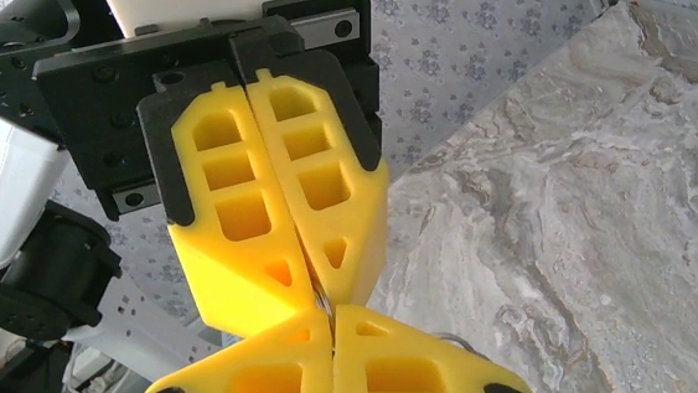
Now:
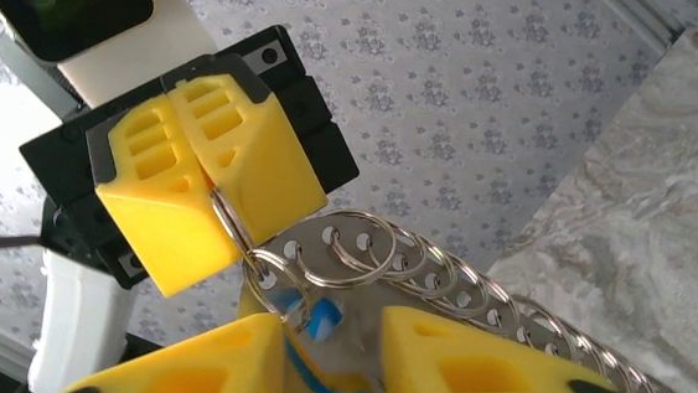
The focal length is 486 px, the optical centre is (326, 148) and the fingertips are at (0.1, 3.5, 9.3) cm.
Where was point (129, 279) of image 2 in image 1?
[118, 212]
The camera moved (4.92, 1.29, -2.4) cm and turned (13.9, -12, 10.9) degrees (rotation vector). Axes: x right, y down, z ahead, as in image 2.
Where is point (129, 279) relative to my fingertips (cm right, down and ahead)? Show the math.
In image 1: (118, 212)
Lens distortion: small
Corrected for the turn = (118, 212) rotated by (-13.9, 12, -10.9) degrees = (247, 360)
Parallax in x = 247 − 129 = 118 px
Pixels from centre = 247 − 326 = -79 px
Depth = (focal length × move right − pixels from centre × move ahead) / parallax = (486 × 4.92 − (-79) × (-2.4)) / 118 = (2391.12 − 189.6) / 118 = 2201.52 / 118 = 18.7 cm
Right of the camera = (x − centre x) × depth / focal length = (129 − 326) × 18.7 / 486 = -7.6 cm
Down from the camera = (y − centre y) × depth / focal length = (279 − 148) × 18.7 / 486 = 5.0 cm
From the fingertips = (right, down, depth) − fingertips = (-7.6, 5.0, 18.7) − (0.1, 3.5, 9.3) = (-7.7, 1.5, 9.4) cm
Between the fingers? no
